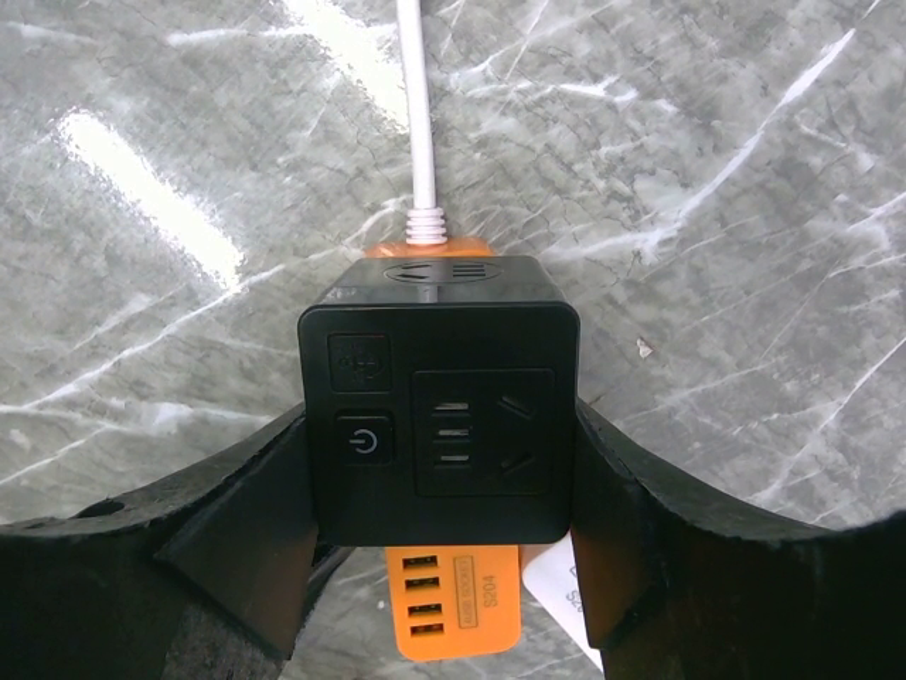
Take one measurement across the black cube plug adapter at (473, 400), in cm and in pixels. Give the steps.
Real span ≈ 5.8 cm
Edge pixels: (306, 403), (575, 399)
Apparent span = √((575 − 306)² + (403 − 399)²) = 269 px
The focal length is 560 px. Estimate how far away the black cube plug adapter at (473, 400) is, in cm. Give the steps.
Distance from the camera = focal length × real span ÷ apparent span = 560 × 5.8 ÷ 269 = 12.1 cm
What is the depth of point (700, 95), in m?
0.192
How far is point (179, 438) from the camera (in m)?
0.214
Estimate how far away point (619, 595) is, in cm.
8.8
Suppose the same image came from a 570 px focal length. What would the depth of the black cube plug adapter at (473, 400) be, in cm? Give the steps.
Distance from the camera = focal length × real span ÷ apparent span = 570 × 5.8 ÷ 269 = 12.3 cm
